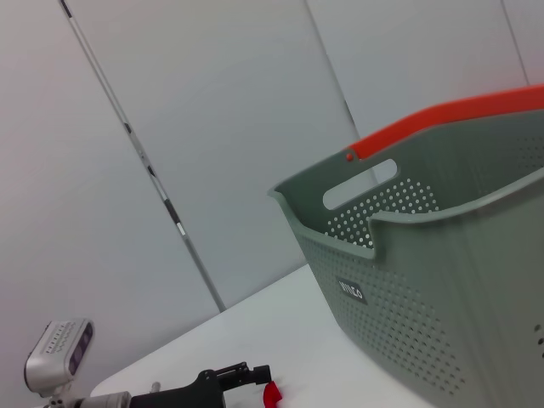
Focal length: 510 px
Which is nearest the camera out of point column 136, row 357 and point column 507, row 87? Answer in JSON. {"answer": "point column 507, row 87"}
Tell me the distance from the viewpoint to point column 461, row 116. Give it in mm. Answer in JSON. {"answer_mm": 625}
What depth would a depth sensor at the camera report for point column 314, row 306 (mm)? Answer in JSON. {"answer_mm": 750}
